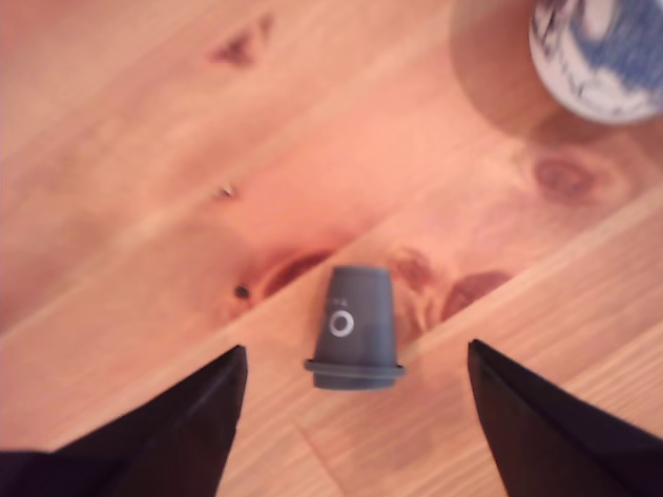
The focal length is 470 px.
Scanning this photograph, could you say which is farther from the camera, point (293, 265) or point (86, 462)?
point (293, 265)

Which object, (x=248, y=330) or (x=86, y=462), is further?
(x=248, y=330)

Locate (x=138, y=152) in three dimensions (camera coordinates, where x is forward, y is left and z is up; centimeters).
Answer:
(22.7, 9.2, 4.5)

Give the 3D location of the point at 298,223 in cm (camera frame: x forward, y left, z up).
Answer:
(22.3, 1.5, 1.2)

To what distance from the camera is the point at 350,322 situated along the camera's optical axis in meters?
0.192

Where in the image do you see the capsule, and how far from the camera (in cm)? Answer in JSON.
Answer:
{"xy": [354, 326], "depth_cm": 19.2}

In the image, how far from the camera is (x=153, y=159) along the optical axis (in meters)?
0.227

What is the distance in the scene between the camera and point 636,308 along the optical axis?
214 millimetres

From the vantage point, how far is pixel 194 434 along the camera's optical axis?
0.099m

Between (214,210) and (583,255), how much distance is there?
0.560 feet

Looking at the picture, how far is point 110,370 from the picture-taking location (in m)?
0.227

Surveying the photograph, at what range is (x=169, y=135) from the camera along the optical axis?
0.227m

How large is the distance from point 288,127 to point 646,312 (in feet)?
0.603

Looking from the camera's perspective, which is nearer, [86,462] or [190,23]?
[86,462]

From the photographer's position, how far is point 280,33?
22.4 centimetres

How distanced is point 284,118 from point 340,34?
0.047 meters

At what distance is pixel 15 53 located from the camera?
9.11 inches

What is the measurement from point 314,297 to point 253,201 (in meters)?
0.054
